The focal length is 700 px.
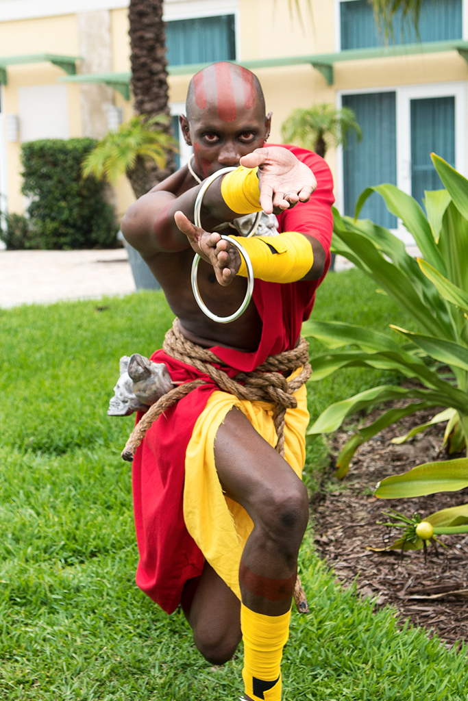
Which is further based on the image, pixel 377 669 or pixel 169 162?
pixel 169 162

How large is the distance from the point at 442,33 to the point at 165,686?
1257cm

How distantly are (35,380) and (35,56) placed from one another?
39.3ft

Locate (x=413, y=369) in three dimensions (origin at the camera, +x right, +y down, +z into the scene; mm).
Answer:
(776, 81, 3014)

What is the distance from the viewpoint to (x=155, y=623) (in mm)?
2365

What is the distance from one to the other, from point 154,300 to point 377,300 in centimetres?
214

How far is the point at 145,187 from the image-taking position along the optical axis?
859cm

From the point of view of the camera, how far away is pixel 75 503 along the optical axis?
9.93 feet

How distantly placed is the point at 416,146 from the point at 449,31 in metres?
1.97

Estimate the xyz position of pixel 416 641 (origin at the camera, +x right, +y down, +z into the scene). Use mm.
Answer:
(576, 915, 2195)

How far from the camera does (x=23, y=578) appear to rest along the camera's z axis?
2.53 meters

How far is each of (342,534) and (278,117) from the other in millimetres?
11759

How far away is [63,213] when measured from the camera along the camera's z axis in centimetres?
1486

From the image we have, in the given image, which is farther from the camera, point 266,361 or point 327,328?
point 327,328

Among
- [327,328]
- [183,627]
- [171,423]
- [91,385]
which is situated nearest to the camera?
[171,423]

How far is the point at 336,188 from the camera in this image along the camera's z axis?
43.7 feet

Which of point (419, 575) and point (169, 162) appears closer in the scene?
point (419, 575)

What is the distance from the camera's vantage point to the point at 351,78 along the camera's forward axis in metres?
13.0

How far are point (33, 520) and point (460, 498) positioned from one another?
1.89 metres

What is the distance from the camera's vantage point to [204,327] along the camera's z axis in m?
2.06

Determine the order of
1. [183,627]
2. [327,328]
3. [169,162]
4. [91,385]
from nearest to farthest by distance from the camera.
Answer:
[183,627], [327,328], [91,385], [169,162]

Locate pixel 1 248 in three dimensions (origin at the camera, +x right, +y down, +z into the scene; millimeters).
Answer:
(-5343, -2334, 16000)

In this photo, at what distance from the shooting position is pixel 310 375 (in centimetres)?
212
